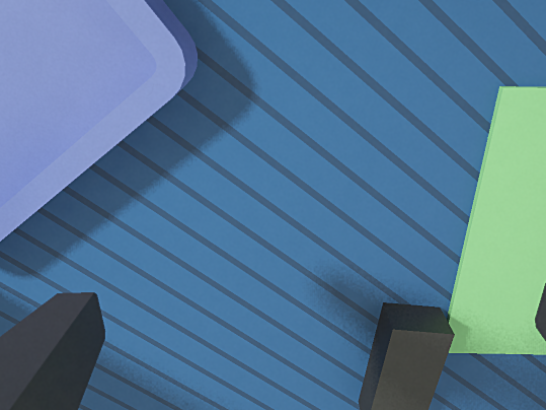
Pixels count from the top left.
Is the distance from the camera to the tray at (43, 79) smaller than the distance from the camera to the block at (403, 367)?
Yes

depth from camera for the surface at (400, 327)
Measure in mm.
144 millimetres

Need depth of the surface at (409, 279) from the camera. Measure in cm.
15.0 centimetres

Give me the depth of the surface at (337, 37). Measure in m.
0.115 metres

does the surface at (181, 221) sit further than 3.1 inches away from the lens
Yes

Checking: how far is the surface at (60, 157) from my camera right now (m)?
0.111 metres

